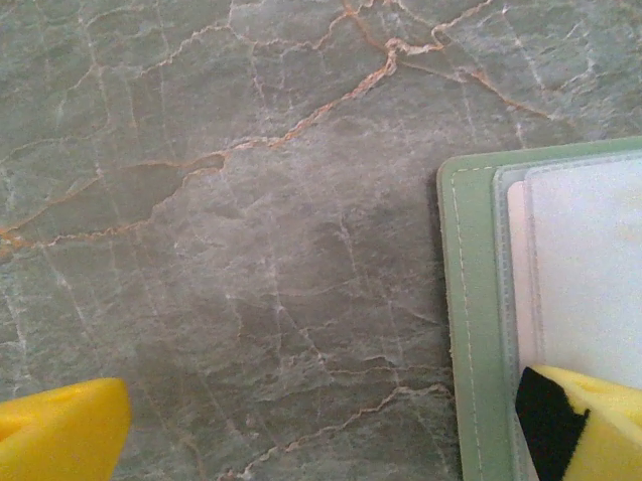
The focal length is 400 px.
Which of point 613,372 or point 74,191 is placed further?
point 74,191

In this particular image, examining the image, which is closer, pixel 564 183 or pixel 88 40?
pixel 564 183

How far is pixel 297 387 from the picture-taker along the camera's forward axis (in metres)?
0.107

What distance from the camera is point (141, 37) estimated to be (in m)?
0.112

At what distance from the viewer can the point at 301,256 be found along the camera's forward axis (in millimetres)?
107

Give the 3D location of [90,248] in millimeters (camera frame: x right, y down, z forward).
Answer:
(-67, 2, 113)

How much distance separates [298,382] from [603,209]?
0.086m

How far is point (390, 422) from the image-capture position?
0.344 feet

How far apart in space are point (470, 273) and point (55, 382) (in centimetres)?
12.2

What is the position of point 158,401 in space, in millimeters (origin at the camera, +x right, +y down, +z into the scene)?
(-46, 46, 111)

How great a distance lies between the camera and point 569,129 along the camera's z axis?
0.330ft

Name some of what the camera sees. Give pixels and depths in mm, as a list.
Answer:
- desk [201, 200]: 110 mm

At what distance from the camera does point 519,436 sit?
10.2 centimetres

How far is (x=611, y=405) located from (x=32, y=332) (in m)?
0.144

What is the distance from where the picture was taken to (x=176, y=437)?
0.111 meters

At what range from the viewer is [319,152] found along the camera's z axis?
10.7cm

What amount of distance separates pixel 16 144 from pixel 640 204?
0.544 feet

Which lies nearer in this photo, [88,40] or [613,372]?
[613,372]
